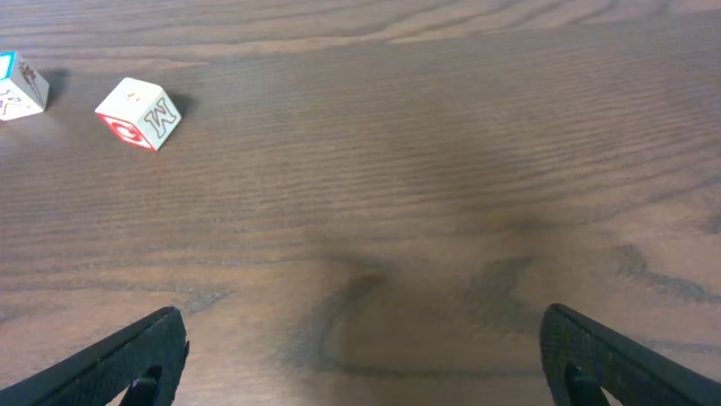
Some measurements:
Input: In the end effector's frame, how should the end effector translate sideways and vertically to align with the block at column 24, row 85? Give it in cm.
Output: It's 22.9 centimetres to the left and 4.1 centimetres up.
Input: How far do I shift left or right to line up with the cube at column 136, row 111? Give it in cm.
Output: Close to 13.3 centimetres to the left.
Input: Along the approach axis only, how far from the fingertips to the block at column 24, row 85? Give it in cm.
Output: The block at column 24, row 85 is 18.4 centimetres ahead.
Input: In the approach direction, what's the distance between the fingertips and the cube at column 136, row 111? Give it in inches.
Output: About 5.8 inches, forward only.
